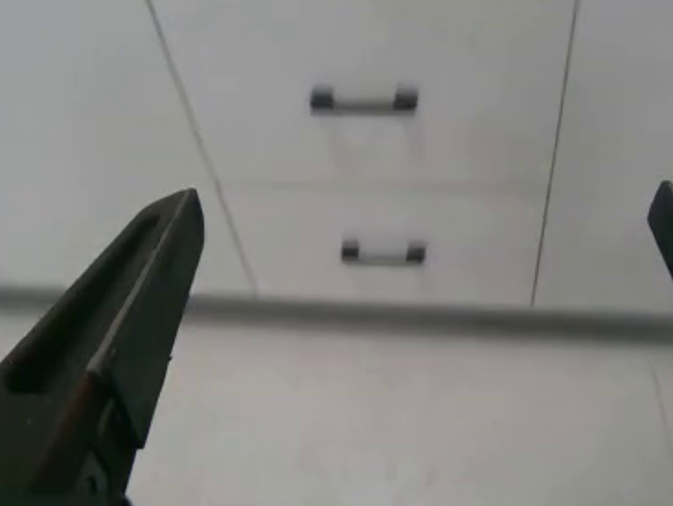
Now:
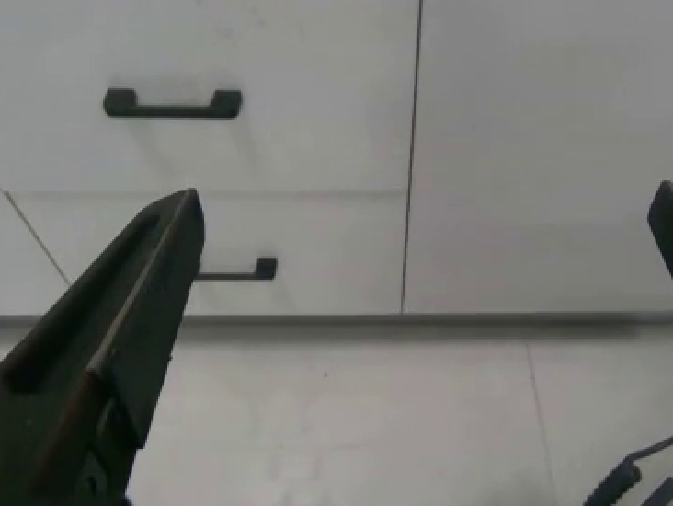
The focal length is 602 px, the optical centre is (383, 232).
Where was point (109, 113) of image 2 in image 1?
[311, 108]
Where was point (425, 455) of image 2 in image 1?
[550, 444]
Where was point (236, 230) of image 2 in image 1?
[394, 220]
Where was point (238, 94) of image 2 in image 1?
[415, 94]
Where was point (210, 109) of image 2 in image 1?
[393, 106]
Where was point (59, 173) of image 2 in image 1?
[261, 163]
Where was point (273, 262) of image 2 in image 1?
[422, 250]
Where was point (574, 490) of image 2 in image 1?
out of view
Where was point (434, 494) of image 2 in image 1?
[559, 480]
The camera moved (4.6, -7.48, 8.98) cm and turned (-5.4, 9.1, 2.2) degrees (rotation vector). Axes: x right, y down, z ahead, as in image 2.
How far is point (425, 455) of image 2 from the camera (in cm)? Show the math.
Match in image 1: (550, 444)
Lens distortion: small
Corrected for the turn = (550, 444) rotated by (5.4, -9.1, -2.2) degrees = (454, 372)
Parallax in y = 372 - 455 = -83 px
Pixels from centre = 372 - 232 = 140 px
Depth = (focal length * move down - pixels from centre * move ahead) / parallax = (602 * (-7.48) - 140 * 8.98) / (-83) = (-4502.96 - 1257.2) / (-83) = -5760.16 / (-83) = 69.4 cm
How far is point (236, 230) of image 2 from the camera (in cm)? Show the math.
Match in image 1: (394, 220)
Lens distortion: small
Corrected for the turn = (394, 220) rotated by (5.4, -9.1, -2.2) degrees = (296, 164)
Parallax in y = 164 - 230 = -66 px
Pixels from centre = 164 - 232 = -68 px
Depth = (focal length * move down - pixels from centre * move ahead) / parallax = (602 * (-7.48) - (-68) * 8.98) / (-66) = (-4502.96 - (-610.64)) / (-66) = -3892.32 / (-66) = 59.0 cm
